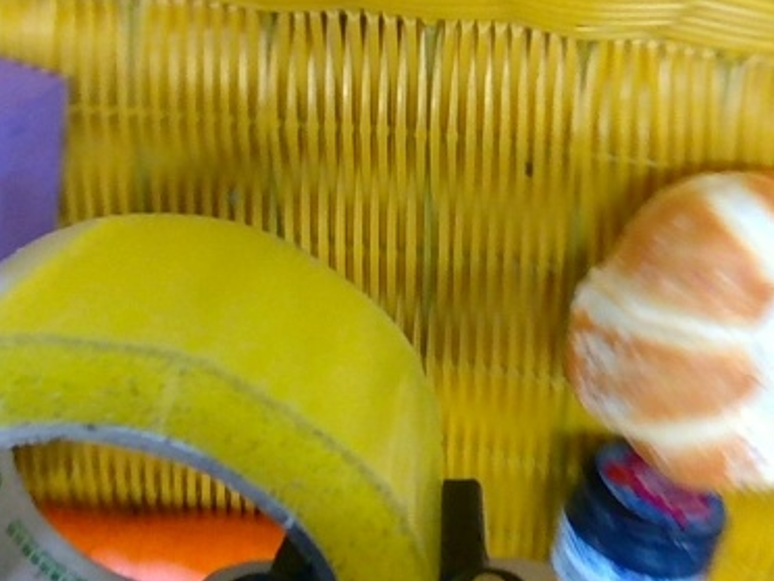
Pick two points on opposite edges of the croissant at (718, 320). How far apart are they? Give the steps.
Actual size ≈ 9.2 cm
Edges: (702, 491), (733, 172)
Size in the image = √((733 - 702)² + (491 - 172)²) = 321 px
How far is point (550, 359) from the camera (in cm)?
26.3
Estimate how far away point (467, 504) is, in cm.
14.8
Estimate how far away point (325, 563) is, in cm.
11.6
